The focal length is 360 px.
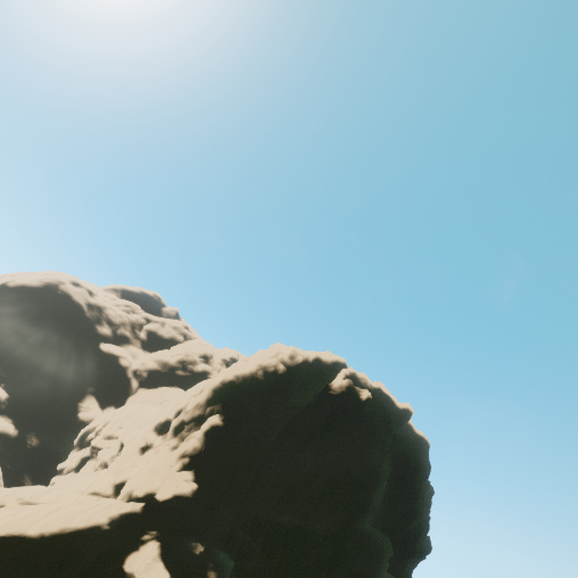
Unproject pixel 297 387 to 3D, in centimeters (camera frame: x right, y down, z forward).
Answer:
(76, 1054, 3869)

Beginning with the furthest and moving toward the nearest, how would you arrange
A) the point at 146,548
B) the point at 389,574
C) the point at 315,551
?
the point at 389,574 → the point at 315,551 → the point at 146,548

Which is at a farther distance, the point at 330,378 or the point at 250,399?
the point at 330,378

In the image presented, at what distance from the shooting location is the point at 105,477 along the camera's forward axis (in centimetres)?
3246

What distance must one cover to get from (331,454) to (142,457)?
18638mm

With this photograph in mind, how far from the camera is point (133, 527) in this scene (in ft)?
89.3

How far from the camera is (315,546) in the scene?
3574 cm

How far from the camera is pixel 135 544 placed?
26.0 meters

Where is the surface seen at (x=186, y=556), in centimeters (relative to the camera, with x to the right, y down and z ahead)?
(-749, 1939, 2643)

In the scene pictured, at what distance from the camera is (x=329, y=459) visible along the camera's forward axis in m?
36.3

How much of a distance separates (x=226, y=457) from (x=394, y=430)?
2199 cm

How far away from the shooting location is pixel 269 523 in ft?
116

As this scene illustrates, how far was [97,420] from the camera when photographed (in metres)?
53.4

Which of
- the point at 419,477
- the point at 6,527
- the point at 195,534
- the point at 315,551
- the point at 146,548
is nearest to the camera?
the point at 6,527

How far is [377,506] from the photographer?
1584 inches

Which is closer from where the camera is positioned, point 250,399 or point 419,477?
point 250,399

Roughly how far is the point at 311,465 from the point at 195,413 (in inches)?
486

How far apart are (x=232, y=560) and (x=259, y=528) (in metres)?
5.71

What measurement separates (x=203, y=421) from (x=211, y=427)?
1693 mm

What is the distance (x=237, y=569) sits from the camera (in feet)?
101

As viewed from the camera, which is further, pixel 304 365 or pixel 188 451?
pixel 304 365

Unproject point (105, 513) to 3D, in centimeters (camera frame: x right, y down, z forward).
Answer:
(-1297, 1592, 2539)

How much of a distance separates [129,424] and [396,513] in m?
35.2
